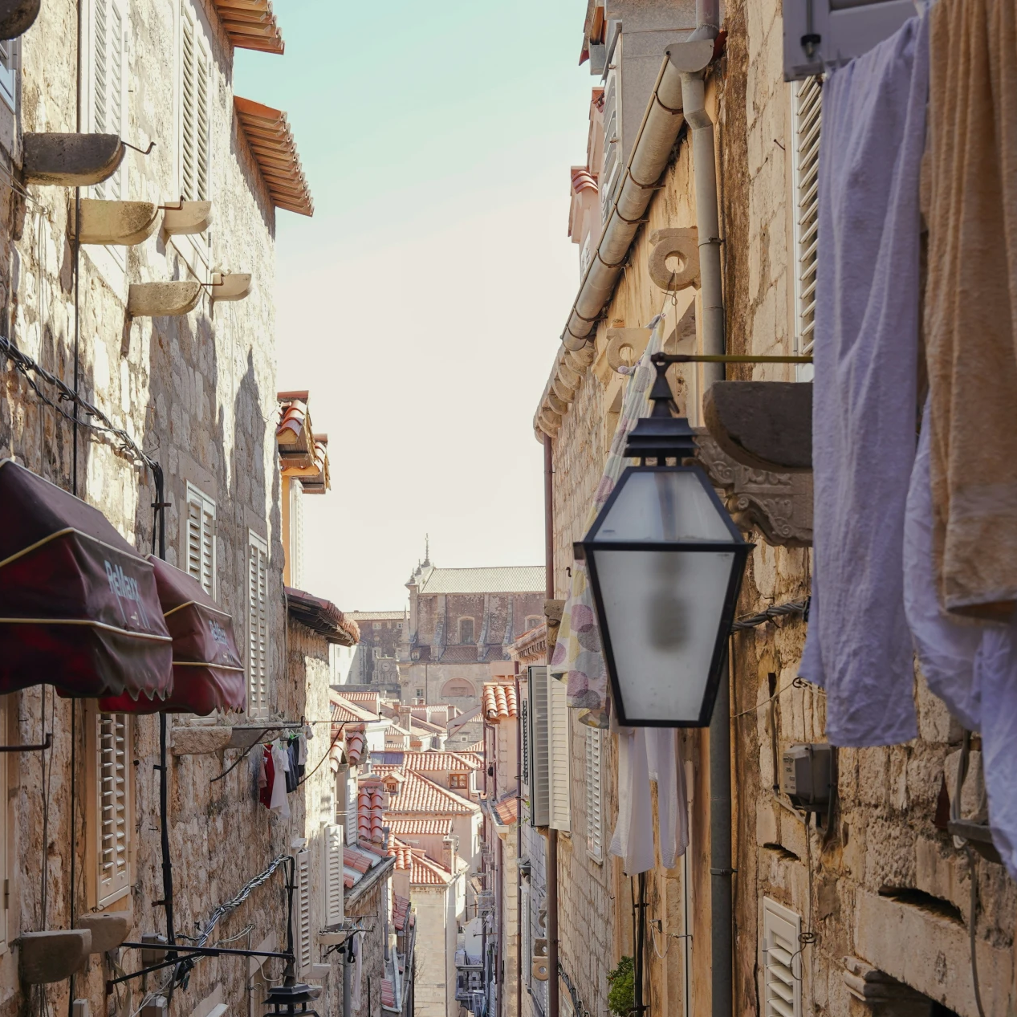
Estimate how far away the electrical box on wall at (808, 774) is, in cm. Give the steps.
Opposite edges: (808, 743), (808, 811)
Actual size: about 25.5 cm
Size in the image = 811 - 743 = 68 px
Focal length: about 1430 px
Distance from the camera = focal length * actual size / size in the image = 1430 * 25.5 / 68 = 536.2 cm
